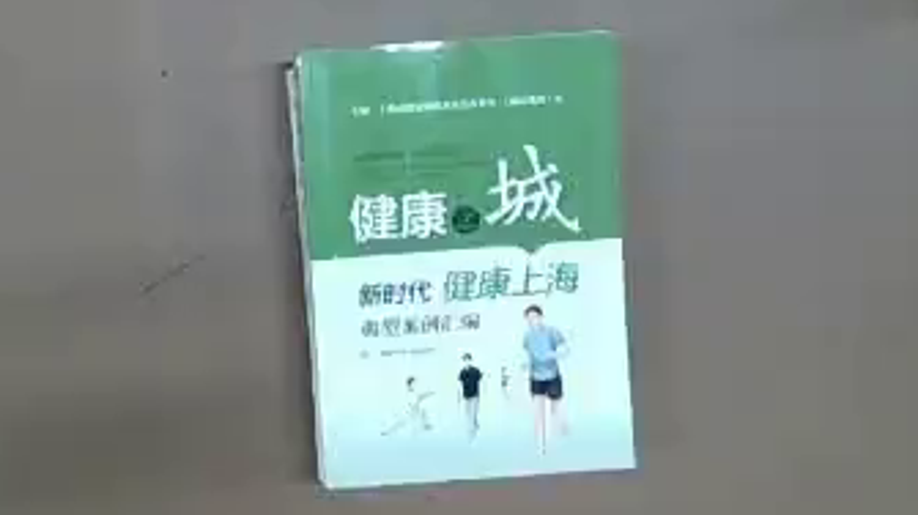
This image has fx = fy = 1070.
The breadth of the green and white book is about 17.1 cm.
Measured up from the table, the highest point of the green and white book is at 4.8 cm.
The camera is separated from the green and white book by 57.3 cm.
